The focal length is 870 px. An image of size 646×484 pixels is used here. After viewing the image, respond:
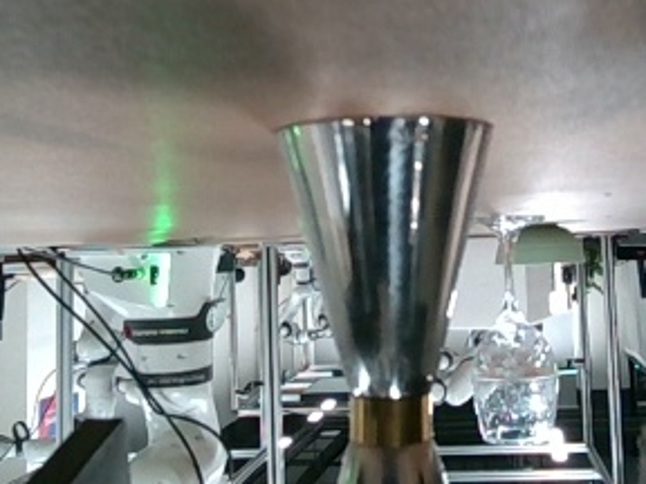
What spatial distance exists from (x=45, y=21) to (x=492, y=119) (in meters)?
0.09

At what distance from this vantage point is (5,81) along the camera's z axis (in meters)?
0.11

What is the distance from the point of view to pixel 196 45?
0.09 meters

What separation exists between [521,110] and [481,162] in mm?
17

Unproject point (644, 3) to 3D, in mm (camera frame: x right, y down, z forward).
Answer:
(30, -22, 77)

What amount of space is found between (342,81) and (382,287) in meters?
0.05

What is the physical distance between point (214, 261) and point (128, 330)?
6.12 inches

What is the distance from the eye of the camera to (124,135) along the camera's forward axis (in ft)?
0.54

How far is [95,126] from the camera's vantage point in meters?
0.15

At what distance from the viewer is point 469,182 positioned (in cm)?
15.6

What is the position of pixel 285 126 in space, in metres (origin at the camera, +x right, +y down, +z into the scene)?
(-0.006, -0.021, 0.154)

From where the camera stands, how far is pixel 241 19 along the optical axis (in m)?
0.08

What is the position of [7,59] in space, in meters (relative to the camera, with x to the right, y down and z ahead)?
(-0.035, -0.020, 0.100)

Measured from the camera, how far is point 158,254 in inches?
50.81

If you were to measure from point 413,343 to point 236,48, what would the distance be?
3.03 inches

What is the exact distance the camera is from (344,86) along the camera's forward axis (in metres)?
0.12

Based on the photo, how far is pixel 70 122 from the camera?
0.15m

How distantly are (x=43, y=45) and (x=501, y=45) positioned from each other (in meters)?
0.05
